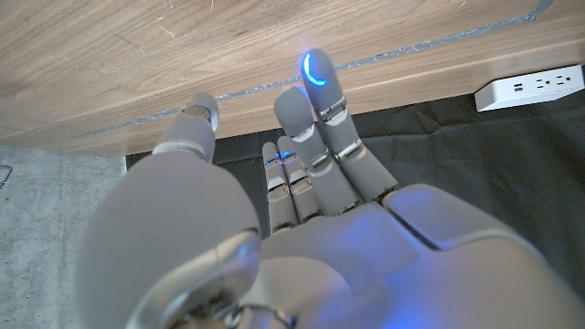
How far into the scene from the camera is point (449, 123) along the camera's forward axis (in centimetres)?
49.9

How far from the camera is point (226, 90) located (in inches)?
15.20

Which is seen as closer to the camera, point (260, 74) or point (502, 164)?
point (260, 74)

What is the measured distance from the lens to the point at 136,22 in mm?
224

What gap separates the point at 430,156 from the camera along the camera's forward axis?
1.660 feet

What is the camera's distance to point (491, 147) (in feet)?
1.55

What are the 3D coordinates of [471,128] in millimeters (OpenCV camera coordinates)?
(436, -91, 485)

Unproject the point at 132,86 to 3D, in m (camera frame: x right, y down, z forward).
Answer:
(-0.268, -0.132, 0.350)

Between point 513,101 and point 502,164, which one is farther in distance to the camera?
point 502,164

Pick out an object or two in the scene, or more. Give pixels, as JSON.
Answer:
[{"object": "white strip", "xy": [536, 84]}]

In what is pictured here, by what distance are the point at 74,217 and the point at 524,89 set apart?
1.36 meters

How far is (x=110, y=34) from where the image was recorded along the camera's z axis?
23.6 cm

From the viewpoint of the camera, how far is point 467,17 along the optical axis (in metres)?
0.25

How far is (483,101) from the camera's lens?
45.7 cm

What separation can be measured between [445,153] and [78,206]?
123.0cm

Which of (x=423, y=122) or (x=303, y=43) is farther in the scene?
(x=423, y=122)

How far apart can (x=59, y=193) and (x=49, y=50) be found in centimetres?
74.1

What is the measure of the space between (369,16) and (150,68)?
310 mm
